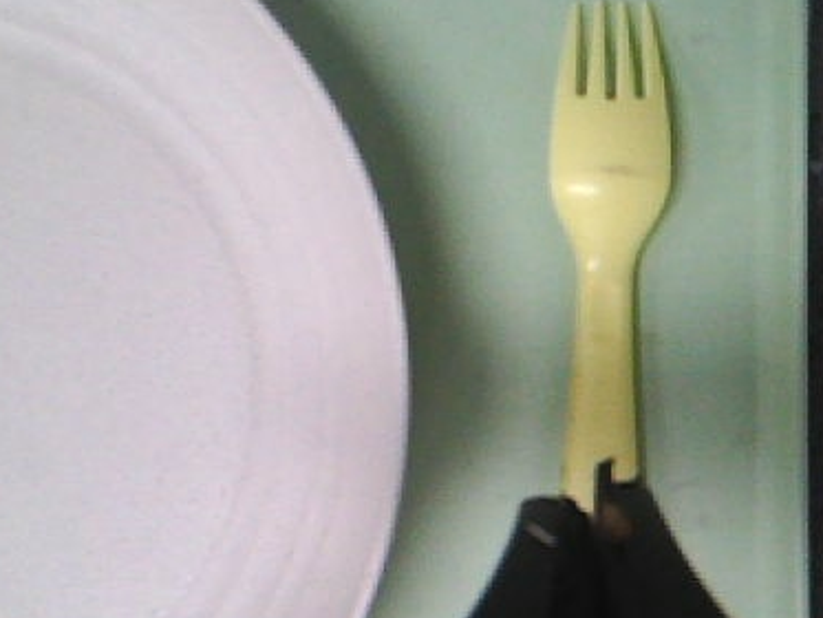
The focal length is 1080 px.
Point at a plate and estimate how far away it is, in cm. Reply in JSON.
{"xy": [142, 400], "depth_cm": 23.3}
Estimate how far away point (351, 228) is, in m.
0.213
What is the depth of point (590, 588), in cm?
9.5
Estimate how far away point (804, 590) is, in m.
0.222
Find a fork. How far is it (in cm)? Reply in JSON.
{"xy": [612, 140], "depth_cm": 22.9}
